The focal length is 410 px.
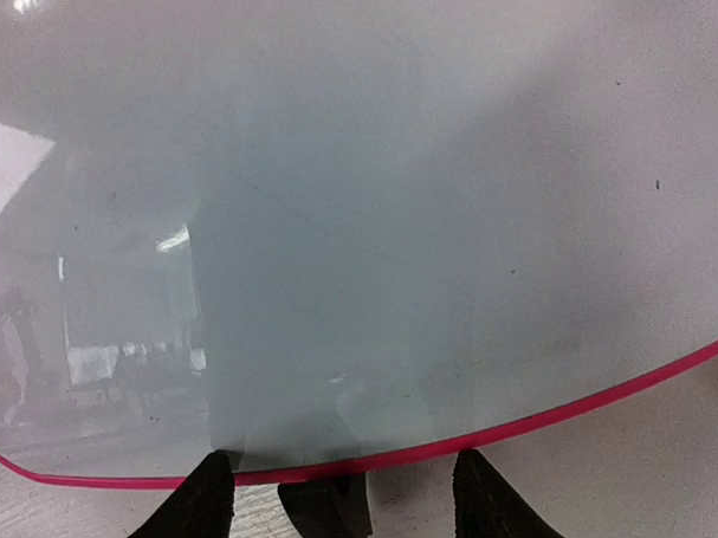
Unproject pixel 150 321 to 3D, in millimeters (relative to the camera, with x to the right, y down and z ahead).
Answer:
(-81, 20, 143)

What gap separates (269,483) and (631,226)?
6.18 inches

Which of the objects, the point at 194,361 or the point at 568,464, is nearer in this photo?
the point at 568,464

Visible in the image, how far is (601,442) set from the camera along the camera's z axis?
0.109 m

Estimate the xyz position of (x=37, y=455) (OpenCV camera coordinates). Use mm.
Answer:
(-147, 87, 133)

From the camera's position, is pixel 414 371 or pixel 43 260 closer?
pixel 414 371

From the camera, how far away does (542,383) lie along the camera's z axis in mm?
121

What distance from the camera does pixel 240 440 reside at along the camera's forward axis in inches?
5.00

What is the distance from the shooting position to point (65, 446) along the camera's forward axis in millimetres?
134

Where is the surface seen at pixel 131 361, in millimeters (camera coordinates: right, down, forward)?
(-90, 37, 142)

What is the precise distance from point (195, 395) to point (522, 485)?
11.6 cm

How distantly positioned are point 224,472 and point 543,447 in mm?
96

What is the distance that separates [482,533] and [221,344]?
0.104 meters

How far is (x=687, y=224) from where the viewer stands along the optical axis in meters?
0.125

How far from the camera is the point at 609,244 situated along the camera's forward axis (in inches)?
5.03

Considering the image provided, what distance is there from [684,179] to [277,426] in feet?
0.604

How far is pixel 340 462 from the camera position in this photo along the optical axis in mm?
121

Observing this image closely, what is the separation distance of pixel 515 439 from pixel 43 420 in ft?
0.632

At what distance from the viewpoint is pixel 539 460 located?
11.1 centimetres

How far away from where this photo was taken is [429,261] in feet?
0.438
